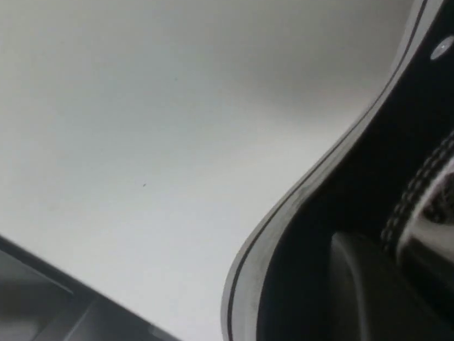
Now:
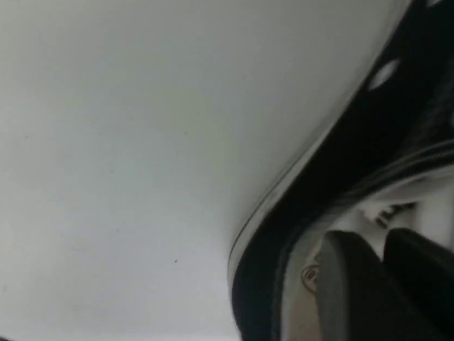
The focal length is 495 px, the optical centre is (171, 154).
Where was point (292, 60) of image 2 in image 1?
[269, 45]
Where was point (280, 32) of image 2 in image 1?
[265, 20]
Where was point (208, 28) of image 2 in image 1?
[210, 4]
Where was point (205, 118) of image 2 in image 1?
[192, 77]
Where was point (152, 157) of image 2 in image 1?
[141, 99]
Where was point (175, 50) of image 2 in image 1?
[179, 15]
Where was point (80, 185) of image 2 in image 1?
[76, 111]
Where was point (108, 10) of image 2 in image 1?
out of view
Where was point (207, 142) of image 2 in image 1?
[188, 96]
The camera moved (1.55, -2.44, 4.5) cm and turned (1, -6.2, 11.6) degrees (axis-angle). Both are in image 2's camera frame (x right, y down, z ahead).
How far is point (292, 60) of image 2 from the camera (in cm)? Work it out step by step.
In image 1: (269, 45)
Lens distortion: small
Without the rotation = (269, 45) rotated by (-1, 6.2, -11.6) degrees = (301, 28)
Parallax in y = 28 - 60 = -32 px
Pixels from centre = 28 - 154 = -126 px
Depth = (focal length × move down - pixels from centre × move ahead) / parallax = (495 × (-2.44) - (-126) × 4.5) / (-32) = (-1207.8 - (-567)) / (-32) = -640.8 / (-32) = 20.0 cm
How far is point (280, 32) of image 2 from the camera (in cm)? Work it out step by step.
In image 1: (265, 20)
Lens distortion: small
Without the rotation = (265, 20) rotated by (-1, 6.2, -11.6) degrees = (292, 4)
Parallax in y = 4 - 32 = -28 px
Pixels from centre = 4 - 154 = -150 px
Depth = (focal length × move down - pixels from centre × move ahead) / parallax = (495 × (-2.44) - (-150) × 4.5) / (-28) = (-1207.8 - (-675)) / (-28) = -532.8 / (-28) = 19.0 cm
